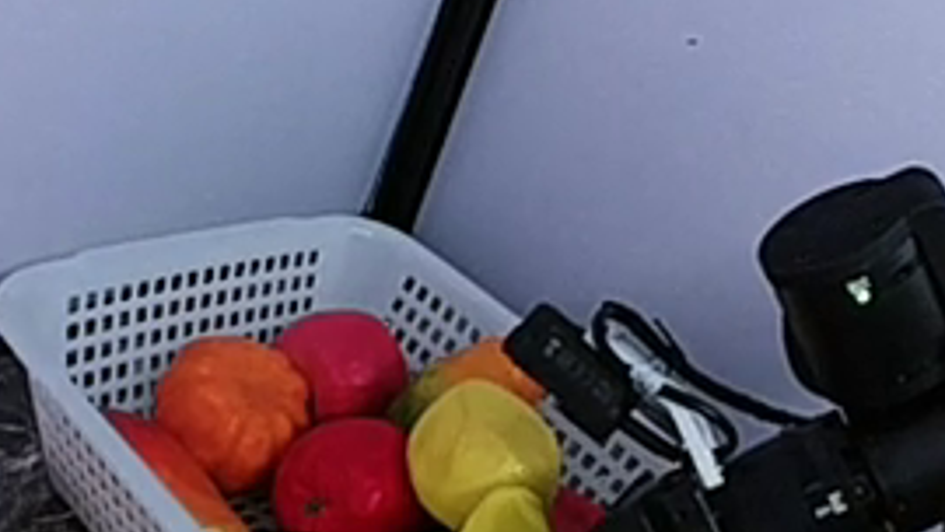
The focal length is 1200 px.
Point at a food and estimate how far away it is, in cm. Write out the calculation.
Pixel: (229, 397)
Edges: (177, 364), (286, 447)
Span in pixels = sqrt((286 - 177)^2 + (447 - 364)^2) = 137 px
Real span ≈ 6.7 cm
Depth = focal length * real span / span in pixels = 1200 * 6.7 / 137 = 58.7 cm
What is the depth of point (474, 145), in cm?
94.5
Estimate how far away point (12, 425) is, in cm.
60.5
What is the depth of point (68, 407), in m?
0.47
